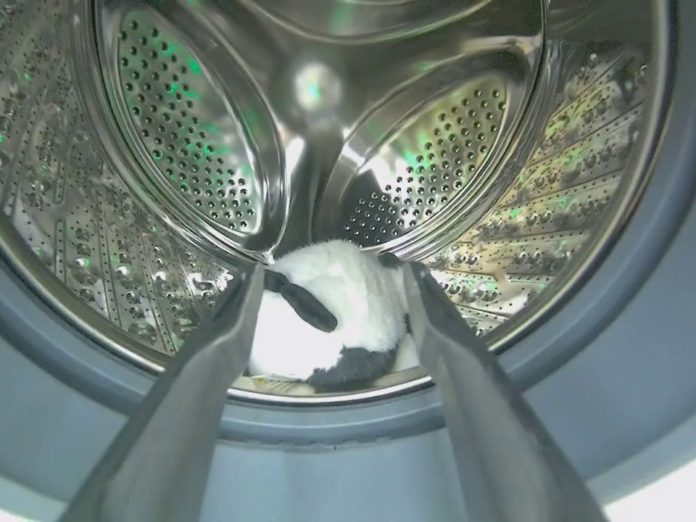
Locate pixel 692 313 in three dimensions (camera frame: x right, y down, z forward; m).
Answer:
(0.120, 0.018, 0.121)

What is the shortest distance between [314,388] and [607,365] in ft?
0.534

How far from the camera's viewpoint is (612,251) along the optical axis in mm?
158

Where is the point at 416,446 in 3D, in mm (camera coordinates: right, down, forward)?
(35, 96, 183)

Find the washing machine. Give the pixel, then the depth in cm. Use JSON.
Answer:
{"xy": [24, 218], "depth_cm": 17.4}

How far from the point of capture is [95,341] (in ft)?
0.637

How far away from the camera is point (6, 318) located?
154 millimetres

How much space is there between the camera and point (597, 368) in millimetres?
148

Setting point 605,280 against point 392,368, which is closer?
point 605,280

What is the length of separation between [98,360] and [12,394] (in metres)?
0.045

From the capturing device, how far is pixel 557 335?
17.0cm

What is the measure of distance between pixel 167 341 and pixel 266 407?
7.6 cm

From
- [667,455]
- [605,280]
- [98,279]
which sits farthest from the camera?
[98,279]

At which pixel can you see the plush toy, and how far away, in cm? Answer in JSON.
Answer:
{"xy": [344, 312], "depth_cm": 25.2}

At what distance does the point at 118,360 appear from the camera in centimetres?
19.8

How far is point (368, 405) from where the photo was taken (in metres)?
0.215

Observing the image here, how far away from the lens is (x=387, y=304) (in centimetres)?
25.6

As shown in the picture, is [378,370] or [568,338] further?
[378,370]

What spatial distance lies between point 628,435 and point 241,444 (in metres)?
0.180
